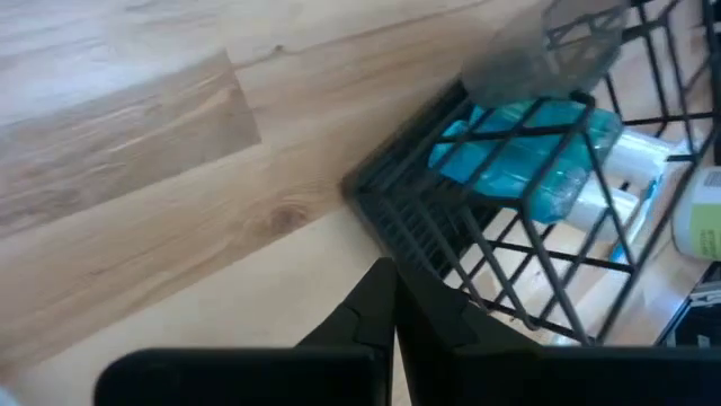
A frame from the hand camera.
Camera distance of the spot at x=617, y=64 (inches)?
It's 12.8 in away.

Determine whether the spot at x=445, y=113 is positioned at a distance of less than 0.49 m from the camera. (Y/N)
Y.

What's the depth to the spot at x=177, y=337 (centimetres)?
Around 15.0 cm.

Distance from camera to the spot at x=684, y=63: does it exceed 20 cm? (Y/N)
Y.

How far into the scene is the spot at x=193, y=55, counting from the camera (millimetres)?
Depth: 145 mm.

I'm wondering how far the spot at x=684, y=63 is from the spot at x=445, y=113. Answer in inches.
That's roughly 15.3 in.

